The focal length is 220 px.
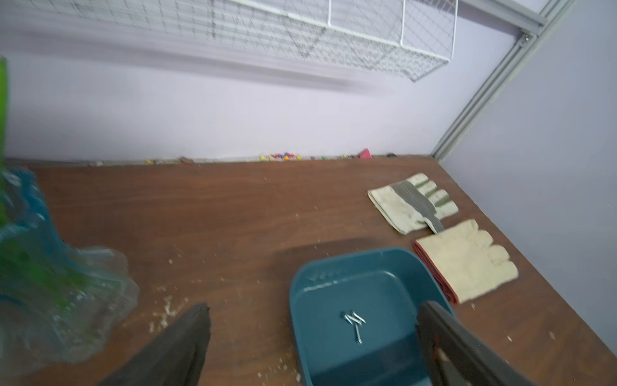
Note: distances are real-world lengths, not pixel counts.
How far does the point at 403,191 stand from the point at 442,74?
30.3 centimetres

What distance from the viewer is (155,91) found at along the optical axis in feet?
1.255

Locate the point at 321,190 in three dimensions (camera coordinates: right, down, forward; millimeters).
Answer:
(26, 0, 514)

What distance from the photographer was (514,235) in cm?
60.5

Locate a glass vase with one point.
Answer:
(66, 294)

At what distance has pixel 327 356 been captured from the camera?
0.302 metres

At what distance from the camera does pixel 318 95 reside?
49.6 cm

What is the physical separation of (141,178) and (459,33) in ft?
2.414

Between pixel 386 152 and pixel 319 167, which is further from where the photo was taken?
pixel 386 152

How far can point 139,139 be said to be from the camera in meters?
0.425

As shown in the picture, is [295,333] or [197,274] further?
[197,274]

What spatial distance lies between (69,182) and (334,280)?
1.545 ft

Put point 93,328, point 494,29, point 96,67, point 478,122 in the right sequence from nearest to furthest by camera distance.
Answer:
point 93,328 < point 96,67 < point 494,29 < point 478,122

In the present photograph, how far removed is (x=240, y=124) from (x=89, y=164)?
281 millimetres

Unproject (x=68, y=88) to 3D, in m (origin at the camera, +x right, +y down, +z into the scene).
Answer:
(-0.382, -0.149, 0.339)

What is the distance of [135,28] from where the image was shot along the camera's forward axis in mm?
322

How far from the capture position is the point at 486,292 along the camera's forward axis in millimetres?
451

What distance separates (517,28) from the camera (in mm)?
533
